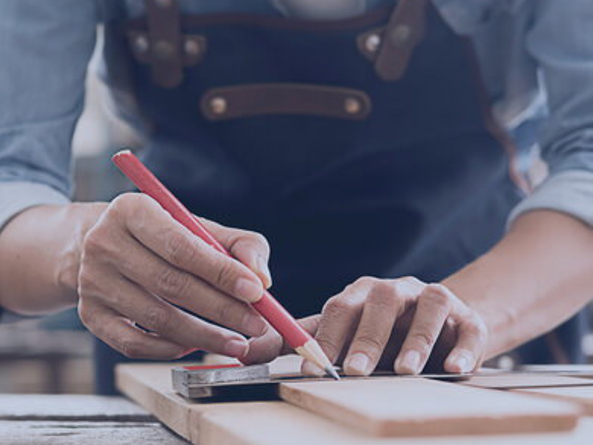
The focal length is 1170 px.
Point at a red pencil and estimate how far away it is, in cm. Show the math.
Location: (198, 230)
Opposite edges: (119, 154), (338, 375)
Apparent span = √((338 − 119)² + (375 − 154)²) = 311 px
Actual span ≈ 19.3 cm
Depth = focal length × actual span ÷ apparent span = 1170 × 19.3 ÷ 311 = 72.6 cm
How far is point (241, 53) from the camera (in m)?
1.014
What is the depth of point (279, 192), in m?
1.065
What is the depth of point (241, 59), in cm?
101.6
